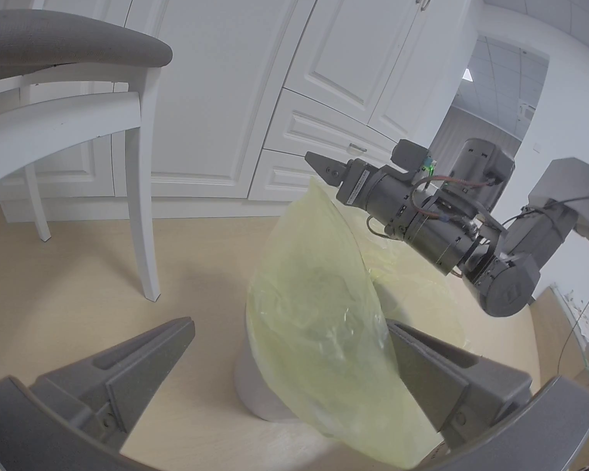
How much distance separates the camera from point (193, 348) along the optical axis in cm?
32.3

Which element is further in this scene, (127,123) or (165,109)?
(165,109)

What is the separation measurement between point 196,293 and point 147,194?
26.3 cm

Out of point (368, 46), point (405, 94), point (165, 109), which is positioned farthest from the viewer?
point (405, 94)

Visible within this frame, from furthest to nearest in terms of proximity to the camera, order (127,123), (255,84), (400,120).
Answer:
(400,120) → (255,84) → (127,123)

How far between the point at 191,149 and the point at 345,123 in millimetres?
511

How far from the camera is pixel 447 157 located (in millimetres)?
5025

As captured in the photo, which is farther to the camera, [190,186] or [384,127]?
[384,127]

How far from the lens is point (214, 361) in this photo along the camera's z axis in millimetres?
321

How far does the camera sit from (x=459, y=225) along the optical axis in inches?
6.24

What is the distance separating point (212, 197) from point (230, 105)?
0.906ft

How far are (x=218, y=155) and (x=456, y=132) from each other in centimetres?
706.0

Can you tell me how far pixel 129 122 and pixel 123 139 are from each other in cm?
31.6

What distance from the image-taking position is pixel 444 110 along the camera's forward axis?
177.2 centimetres

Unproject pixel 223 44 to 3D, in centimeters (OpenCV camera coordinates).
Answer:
(-15.2, -42.0, 31.1)

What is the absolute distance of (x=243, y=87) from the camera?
1.332 ft

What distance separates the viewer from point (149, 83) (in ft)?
0.472

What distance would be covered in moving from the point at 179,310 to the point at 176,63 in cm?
52.7

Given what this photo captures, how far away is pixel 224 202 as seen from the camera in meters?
0.623

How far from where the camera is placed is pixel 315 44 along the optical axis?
0.398 m

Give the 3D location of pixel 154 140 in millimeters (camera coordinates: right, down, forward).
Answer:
(-335, -226, 382)

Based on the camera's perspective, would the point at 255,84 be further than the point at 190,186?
No

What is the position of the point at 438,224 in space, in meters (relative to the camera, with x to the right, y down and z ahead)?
(0.139, -0.009, 0.169)
